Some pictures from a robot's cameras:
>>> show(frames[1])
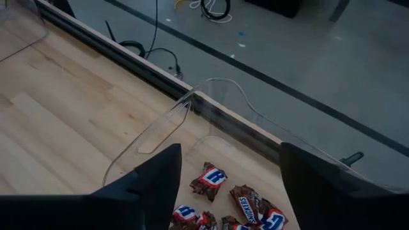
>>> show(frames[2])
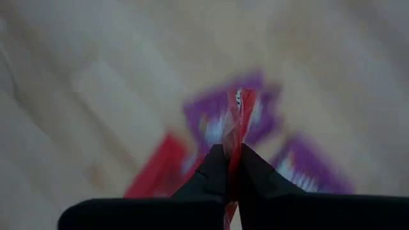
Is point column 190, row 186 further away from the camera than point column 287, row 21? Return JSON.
{"estimate": false}
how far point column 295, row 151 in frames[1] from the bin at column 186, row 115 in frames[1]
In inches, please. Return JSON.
{"estimate_in": 10}
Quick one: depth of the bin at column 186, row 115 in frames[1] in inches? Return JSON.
{"estimate_in": 13}
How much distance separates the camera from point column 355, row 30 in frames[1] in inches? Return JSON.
{"estimate_in": 75}
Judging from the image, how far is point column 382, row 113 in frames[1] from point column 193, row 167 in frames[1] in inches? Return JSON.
{"estimate_in": 65}
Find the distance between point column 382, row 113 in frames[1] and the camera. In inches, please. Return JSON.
{"estimate_in": 55}
